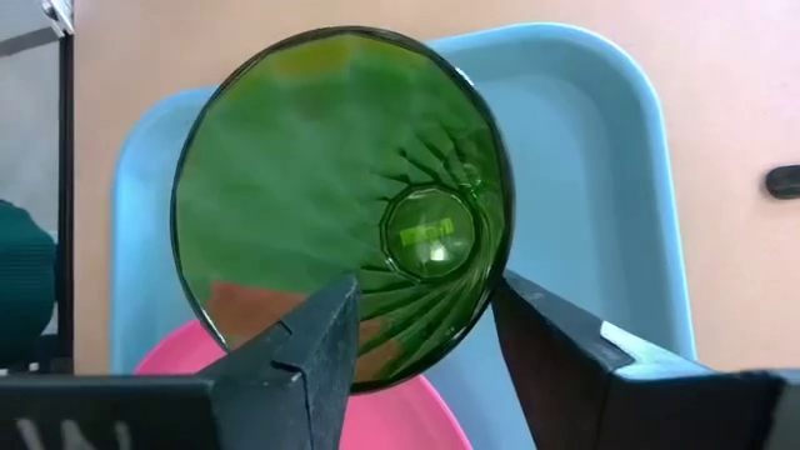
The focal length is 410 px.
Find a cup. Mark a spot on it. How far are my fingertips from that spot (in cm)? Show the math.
Where the fingertips would meet: pixel (436, 294), depth ≈ 10.9 cm
Cup: pixel (339, 176), depth ≈ 12.0 cm
Forward = object depth - fingertip depth = 12.0 - 10.9 = 1.1 cm
Right of the fingertips ≈ -2.7 cm
Down from the fingertips ≈ -3.3 cm
Distance = √(forward² + right² + down²) = √(1.1² + (-2.7)² + (-3.3)²) = 4.4 cm
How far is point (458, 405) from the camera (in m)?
0.236
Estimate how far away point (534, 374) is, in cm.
8.3
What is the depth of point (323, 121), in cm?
11.6
